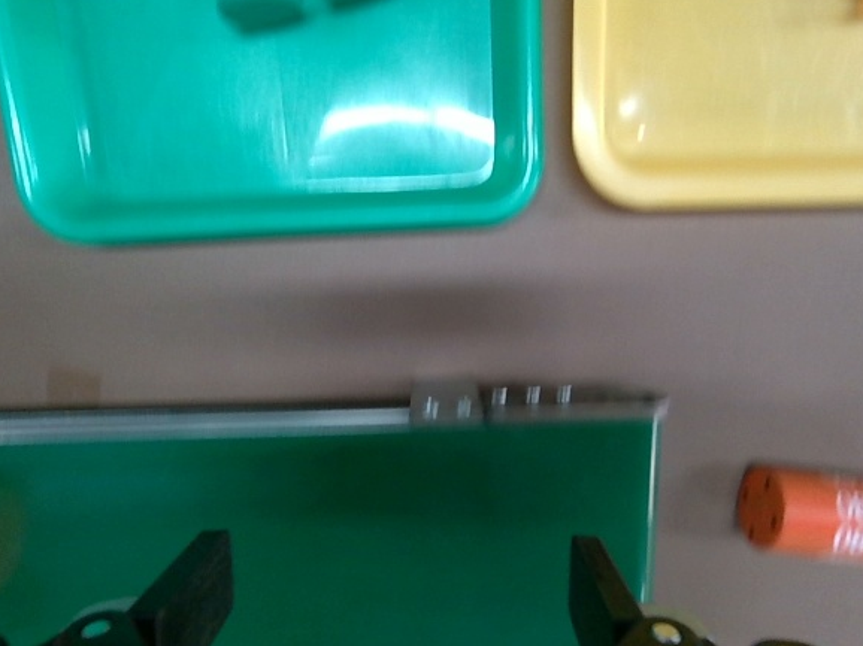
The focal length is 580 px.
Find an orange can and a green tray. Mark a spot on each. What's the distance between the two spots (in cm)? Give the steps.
Orange can: at (820, 515), depth ≈ 30.0 cm
Green tray: at (382, 112), depth ≈ 28.9 cm
Difference across the image ≈ 30.8 cm
Depth difference = 30.0 - 28.9 = 1.1 cm
Distance = sqrt(difference across the image^2 + depth difference^2) = sqrt(30.8^2 + 1.1^2) = 30.8 cm
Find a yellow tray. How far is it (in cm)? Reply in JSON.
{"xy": [744, 91], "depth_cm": 28.6}
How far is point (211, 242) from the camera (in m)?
0.303
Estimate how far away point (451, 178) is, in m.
0.294
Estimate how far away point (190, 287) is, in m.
0.308
